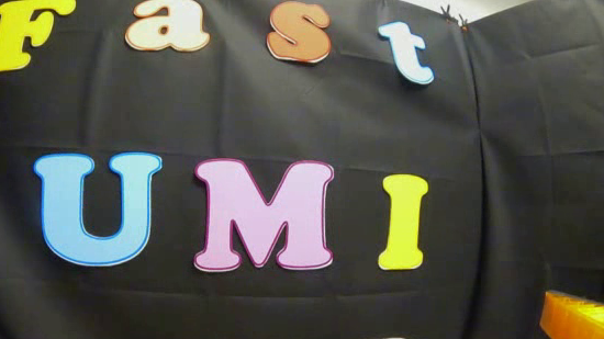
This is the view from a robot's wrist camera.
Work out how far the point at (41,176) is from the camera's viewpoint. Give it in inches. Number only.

28.9

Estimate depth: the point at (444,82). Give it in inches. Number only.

46.9

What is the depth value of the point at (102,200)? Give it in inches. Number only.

30.8

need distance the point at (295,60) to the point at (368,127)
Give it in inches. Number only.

12.3

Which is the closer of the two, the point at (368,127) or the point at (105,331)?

point at (105,331)

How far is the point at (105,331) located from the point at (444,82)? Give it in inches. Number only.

55.4

